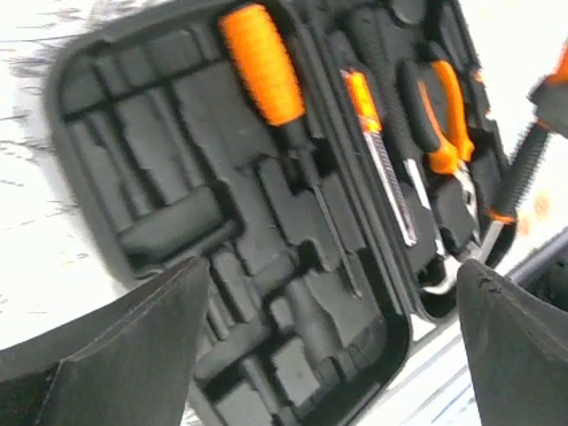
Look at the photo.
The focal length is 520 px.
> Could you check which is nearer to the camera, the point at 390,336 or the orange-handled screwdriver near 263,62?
orange-handled screwdriver near 263,62
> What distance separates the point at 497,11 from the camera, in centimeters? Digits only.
44.9
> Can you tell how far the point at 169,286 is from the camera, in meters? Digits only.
0.121
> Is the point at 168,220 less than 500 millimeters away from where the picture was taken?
Yes.
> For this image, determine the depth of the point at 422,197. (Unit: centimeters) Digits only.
36.0
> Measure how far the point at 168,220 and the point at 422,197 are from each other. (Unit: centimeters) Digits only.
18.1
